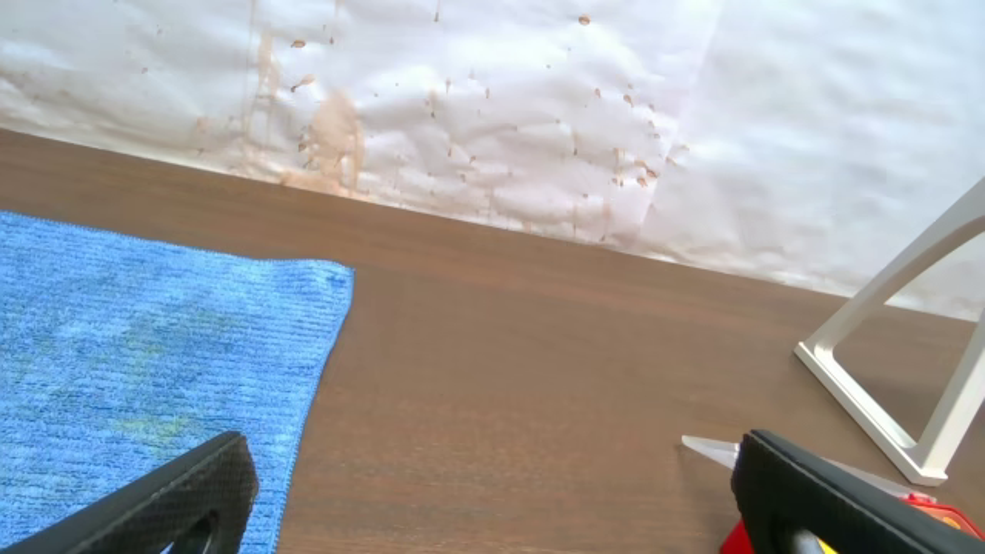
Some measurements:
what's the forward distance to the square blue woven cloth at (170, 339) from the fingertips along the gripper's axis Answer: About 20 centimetres
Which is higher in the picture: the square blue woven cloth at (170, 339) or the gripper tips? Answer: The square blue woven cloth at (170, 339)
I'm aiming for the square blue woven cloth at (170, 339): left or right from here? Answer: Left
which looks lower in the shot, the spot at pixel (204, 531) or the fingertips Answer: The spot at pixel (204, 531)
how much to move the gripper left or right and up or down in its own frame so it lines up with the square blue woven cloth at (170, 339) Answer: Left: 23 centimetres, down: 11 centimetres
